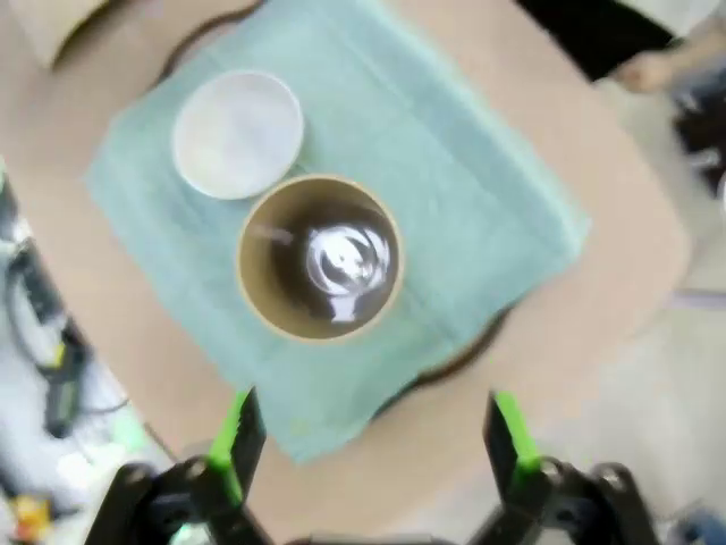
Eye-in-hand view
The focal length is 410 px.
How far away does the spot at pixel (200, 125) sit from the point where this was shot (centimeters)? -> around 32.4 centimeters
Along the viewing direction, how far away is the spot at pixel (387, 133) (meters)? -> around 0.358 meters
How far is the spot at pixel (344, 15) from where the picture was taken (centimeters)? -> around 34.6 centimeters
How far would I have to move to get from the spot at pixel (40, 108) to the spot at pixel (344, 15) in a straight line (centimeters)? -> around 39.4 centimeters
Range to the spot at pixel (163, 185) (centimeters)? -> around 35.8 centimeters
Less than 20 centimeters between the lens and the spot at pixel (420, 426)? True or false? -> false
